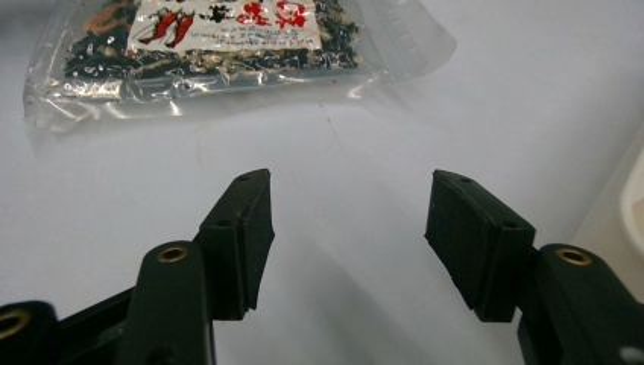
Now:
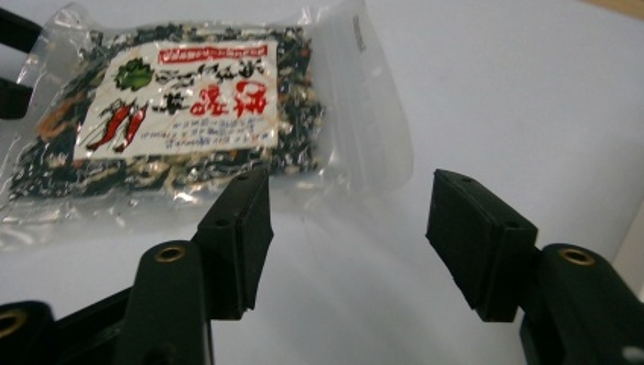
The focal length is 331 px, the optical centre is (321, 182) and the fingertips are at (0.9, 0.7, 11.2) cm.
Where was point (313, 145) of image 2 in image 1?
[351, 51]
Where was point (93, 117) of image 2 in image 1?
[142, 19]
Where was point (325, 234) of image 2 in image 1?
[366, 116]
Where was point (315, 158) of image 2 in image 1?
[354, 60]
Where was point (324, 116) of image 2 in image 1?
[358, 32]
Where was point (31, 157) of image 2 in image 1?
[83, 46]
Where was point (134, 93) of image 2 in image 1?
[179, 4]
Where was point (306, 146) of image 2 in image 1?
[345, 52]
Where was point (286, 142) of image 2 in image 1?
[328, 47]
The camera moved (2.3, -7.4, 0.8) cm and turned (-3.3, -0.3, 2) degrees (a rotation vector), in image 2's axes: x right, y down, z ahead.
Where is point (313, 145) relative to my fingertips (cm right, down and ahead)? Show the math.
Match in image 1: (351, 51)
Lens distortion: small
Corrected for the turn = (351, 51) rotated by (3.3, 0.3, -2) degrees = (348, 27)
Shift in y = 27 - 145 = -118 px
Pixels from centre = 27 - 182 = -155 px
Depth = (focal length * move down - pixels from centre * move ahead) / shift = (331 * (-7.4) - (-155) * 0.8) / (-118) = (-2449.4 - (-124)) / (-118) = -2325.4 / (-118) = 19.7 cm
Right of the camera = (x - centre x) * depth / focal length = (313 - 321) * 19.7 / 331 = -0.5 cm
Down from the camera = (y - centre y) * depth / focal length = (145 - 182) * 19.7 / 331 = -2.2 cm
Offset = (right, down, depth) - fingertips = (-0.5, -2.2, 19.7) - (0.9, 0.7, 11.2) = (-1.4, -2.9, 8.5) cm
Is that point where the fingertips would close? no
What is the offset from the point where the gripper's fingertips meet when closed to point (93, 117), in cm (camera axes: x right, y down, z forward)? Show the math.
Match in image 1: (142, 19)
Lens distortion: small
Corrected for the turn = (142, 19) rotated by (3.3, 0.3, -2) degrees = (133, 2)
Shift in y = 2 - 117 = -115 px
Pixels from centre = 2 - 182 = -180 px
Depth = (focal length * move down - pixels from centre * move ahead) / shift = (331 * (-7.4) - (-180) * 0.8) / (-115) = (-2449.4 - (-144)) / (-115) = -2305.4 / (-115) = 20.0 cm
Right of the camera: about -13.9 cm
Down from the camera: about -3.9 cm
Offset = (right, down, depth) - fingertips = (-13.9, -3.9, 20.0) - (0.9, 0.7, 11.2) = (-14.8, -4.6, 8.8) cm
Is that point where the fingertips would close? no
